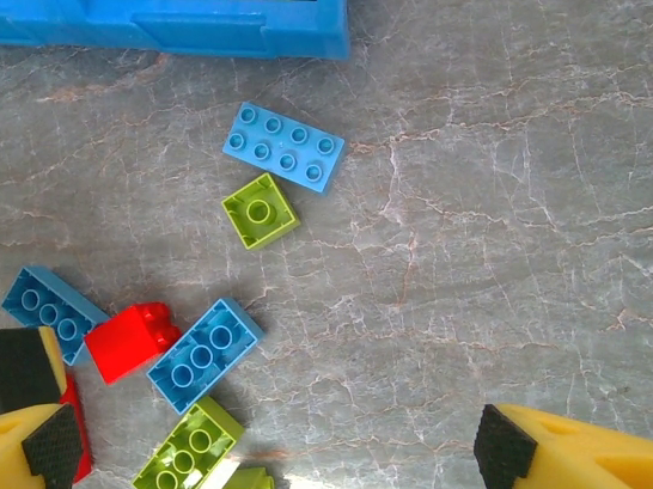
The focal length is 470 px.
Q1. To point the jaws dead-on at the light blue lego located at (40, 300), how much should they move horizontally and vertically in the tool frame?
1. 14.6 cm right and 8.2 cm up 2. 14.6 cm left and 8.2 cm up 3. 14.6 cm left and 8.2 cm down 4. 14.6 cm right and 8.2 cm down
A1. 3. 14.6 cm left and 8.2 cm down

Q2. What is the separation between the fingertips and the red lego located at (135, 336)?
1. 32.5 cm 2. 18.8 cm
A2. 2. 18.8 cm

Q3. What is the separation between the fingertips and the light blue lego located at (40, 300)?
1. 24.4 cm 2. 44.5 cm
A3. 1. 24.4 cm

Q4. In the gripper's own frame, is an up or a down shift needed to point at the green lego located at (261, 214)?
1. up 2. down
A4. 2. down

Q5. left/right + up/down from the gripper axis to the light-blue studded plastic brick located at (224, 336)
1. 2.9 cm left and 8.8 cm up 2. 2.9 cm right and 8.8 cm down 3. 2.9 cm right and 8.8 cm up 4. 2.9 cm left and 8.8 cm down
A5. 4. 2.9 cm left and 8.8 cm down

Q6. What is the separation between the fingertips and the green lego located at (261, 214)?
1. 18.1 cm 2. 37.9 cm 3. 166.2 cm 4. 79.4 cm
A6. 1. 18.1 cm

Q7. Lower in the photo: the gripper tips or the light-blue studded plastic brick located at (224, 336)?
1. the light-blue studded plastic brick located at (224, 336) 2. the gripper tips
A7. 2. the gripper tips

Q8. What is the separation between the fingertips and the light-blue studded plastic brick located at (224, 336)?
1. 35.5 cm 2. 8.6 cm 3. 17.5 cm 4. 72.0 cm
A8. 3. 17.5 cm

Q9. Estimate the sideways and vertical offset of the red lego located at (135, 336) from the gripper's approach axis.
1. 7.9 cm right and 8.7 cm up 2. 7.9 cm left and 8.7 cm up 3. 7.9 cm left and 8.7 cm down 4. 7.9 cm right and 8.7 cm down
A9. 3. 7.9 cm left and 8.7 cm down

